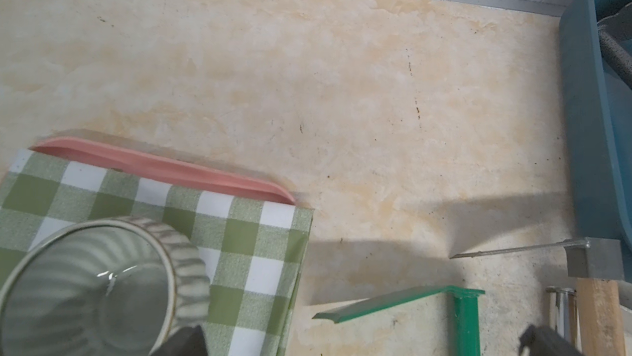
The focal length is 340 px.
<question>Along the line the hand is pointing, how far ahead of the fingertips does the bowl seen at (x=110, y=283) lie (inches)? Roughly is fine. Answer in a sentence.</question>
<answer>The axial distance from the jaws to the bowl seen at (x=110, y=283) is 4 in.</answer>
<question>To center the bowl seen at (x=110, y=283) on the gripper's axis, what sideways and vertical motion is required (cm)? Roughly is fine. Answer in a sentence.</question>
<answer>In gripper coordinates, pointing the fingers straight at the bowl seen at (x=110, y=283) calls for a shift of 17 cm to the left and 10 cm down.</answer>
